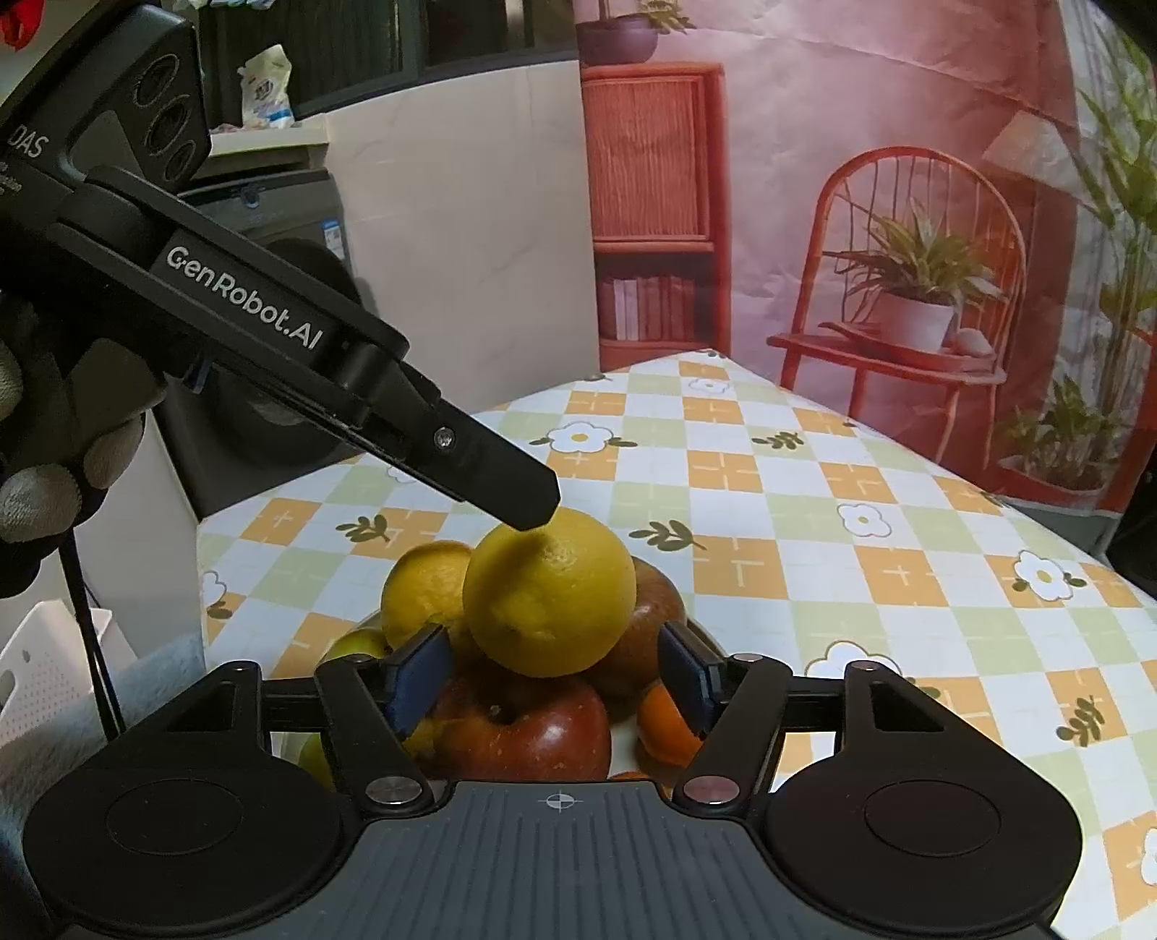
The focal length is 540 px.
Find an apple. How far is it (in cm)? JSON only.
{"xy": [628, 667], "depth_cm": 20.4}
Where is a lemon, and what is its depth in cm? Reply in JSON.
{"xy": [548, 599], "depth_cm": 14.7}
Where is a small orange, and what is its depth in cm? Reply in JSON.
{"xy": [664, 735], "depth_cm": 18.8}
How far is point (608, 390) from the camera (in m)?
0.53
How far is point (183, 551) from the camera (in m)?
0.85
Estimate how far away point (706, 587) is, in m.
0.30
